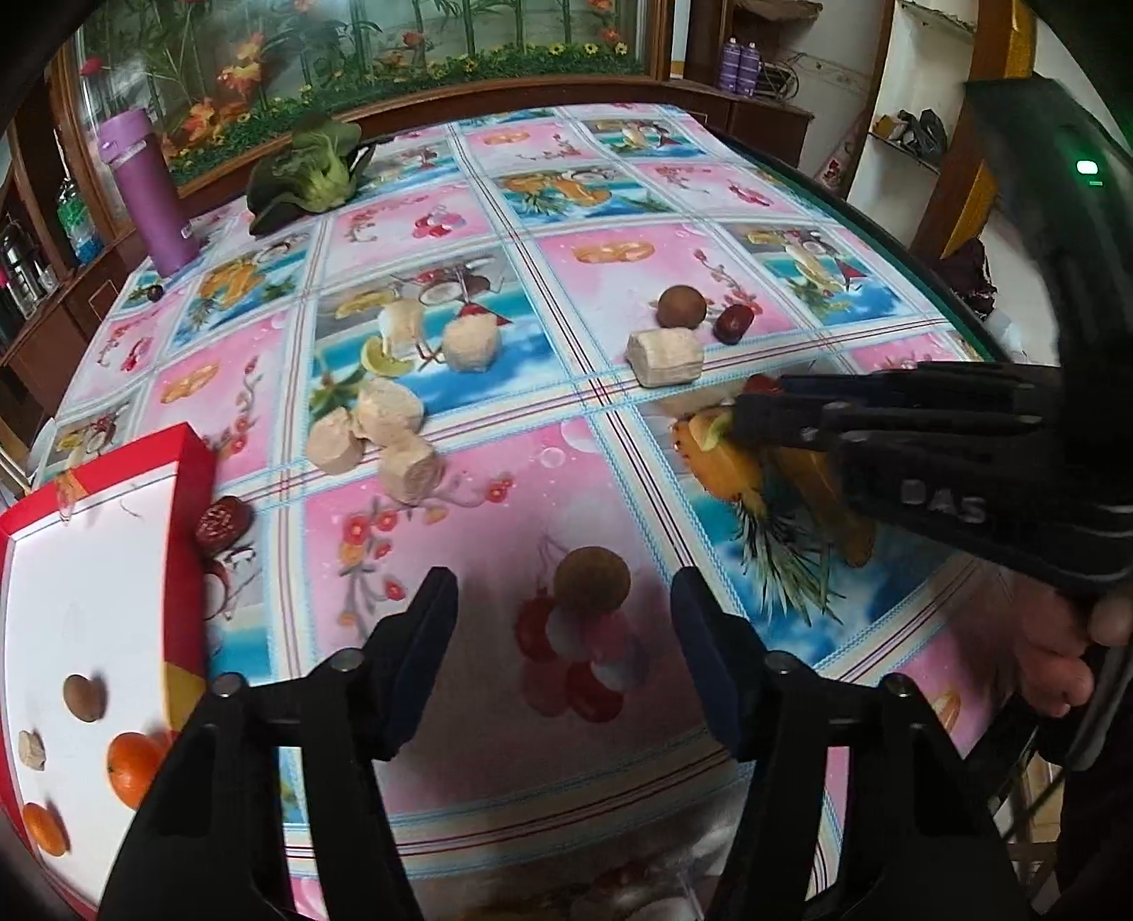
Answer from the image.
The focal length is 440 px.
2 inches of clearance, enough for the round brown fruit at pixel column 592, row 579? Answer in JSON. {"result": true}
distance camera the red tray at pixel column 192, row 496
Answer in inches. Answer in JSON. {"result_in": 5.4}
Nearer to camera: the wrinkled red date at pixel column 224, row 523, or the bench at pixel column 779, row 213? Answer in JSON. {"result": "wrinkled red date"}
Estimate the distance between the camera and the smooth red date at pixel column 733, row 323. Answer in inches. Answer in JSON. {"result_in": 7.8}
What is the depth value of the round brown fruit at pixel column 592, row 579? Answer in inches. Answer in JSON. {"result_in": 4.9}
